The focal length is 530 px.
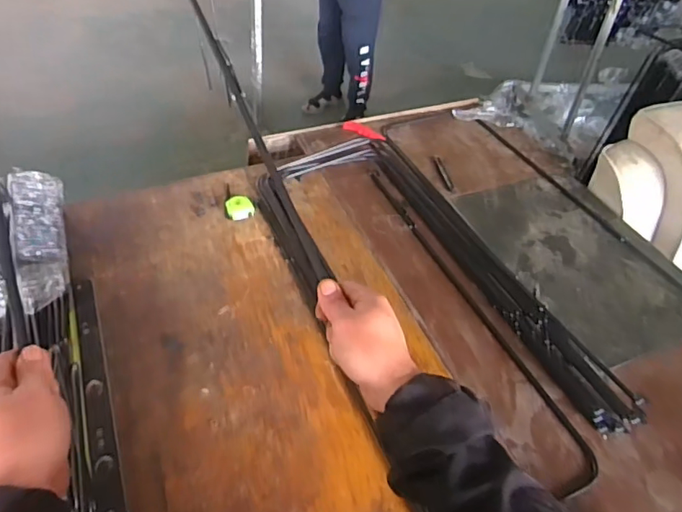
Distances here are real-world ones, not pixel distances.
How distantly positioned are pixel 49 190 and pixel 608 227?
130.8cm

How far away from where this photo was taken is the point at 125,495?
2.744 ft

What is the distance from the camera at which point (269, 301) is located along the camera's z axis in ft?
3.698

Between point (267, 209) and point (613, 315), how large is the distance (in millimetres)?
808

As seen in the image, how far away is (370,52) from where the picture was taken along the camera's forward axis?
263.8 centimetres

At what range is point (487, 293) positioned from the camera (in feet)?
3.741

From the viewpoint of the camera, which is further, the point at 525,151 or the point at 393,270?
the point at 525,151

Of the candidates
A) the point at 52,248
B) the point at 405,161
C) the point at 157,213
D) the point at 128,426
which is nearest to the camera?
the point at 128,426

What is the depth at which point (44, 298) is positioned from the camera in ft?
3.240

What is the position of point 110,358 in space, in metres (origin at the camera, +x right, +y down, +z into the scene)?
(-0.430, 0.190, 1.002)

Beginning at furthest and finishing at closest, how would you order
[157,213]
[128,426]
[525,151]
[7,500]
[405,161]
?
[525,151], [405,161], [157,213], [128,426], [7,500]

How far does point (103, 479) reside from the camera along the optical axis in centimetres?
84.8

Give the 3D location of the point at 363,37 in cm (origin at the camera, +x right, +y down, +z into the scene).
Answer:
(11.3, -108.2, 263.4)

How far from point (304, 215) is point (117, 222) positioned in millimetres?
433

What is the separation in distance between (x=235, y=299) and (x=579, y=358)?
68.8 centimetres

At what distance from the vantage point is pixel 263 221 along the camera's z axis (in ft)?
4.161

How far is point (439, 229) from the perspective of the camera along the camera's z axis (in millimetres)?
1298

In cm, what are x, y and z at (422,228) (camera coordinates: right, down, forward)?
(19.9, -6.6, 129.7)

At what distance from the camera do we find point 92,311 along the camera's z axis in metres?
1.067

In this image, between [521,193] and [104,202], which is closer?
[104,202]

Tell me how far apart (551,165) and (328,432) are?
102.3cm

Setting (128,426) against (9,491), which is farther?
(128,426)

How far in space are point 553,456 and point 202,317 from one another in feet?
2.283
